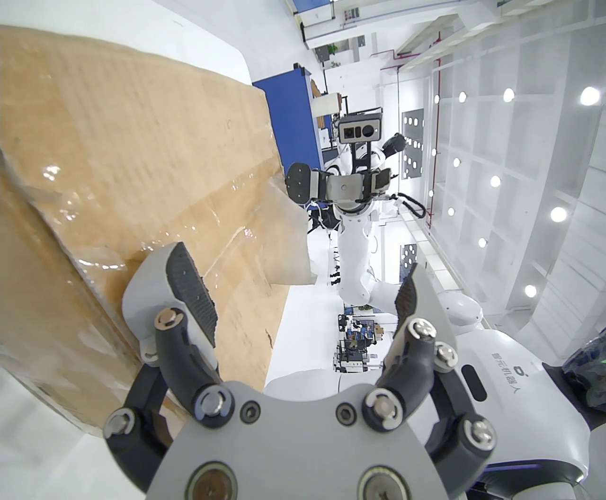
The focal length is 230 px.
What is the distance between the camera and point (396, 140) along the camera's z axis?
224.5cm

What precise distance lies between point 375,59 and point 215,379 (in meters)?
8.27

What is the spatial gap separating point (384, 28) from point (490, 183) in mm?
4032

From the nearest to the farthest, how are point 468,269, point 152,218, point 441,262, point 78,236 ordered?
point 78,236
point 152,218
point 468,269
point 441,262

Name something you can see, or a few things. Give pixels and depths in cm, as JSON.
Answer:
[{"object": "cardboard box", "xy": [119, 166], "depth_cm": 8.9}]

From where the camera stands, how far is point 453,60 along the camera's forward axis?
504.9 centimetres

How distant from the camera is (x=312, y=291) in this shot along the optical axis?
4793 millimetres

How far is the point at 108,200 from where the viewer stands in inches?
3.30

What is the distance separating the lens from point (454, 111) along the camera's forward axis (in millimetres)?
5387

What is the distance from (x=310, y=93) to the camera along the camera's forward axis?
3.257 feet

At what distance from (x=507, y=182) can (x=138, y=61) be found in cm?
612.1

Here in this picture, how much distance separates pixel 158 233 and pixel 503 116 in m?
6.28

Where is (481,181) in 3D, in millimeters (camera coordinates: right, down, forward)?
(4221, -1668, 4911)

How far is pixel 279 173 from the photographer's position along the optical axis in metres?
0.33

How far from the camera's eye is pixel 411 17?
13.593ft

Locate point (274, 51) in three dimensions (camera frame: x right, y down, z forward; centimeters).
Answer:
(-30.7, -311.4, 332.6)

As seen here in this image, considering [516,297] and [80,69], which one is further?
[516,297]

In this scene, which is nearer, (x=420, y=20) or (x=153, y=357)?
(x=153, y=357)
